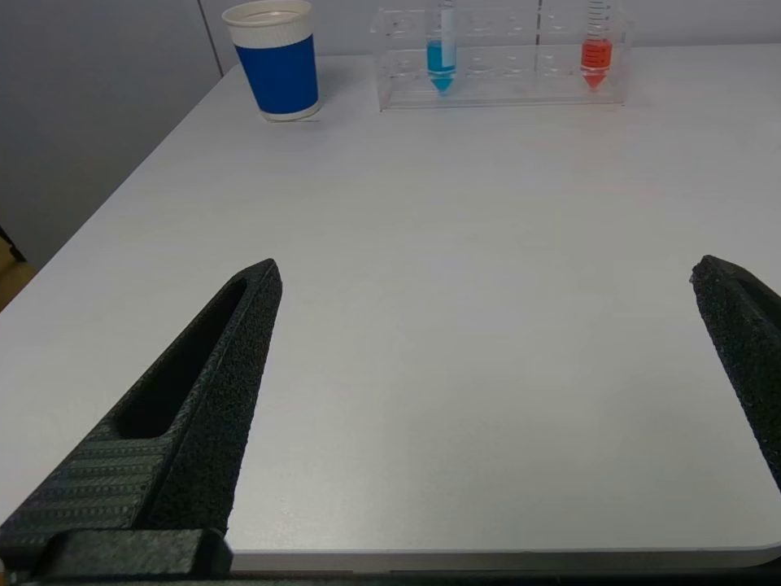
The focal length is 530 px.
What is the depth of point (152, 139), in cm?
76.1
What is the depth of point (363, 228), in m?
0.37
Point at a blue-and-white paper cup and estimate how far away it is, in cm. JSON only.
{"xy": [285, 55], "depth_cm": 45.9}
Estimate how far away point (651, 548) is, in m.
0.20
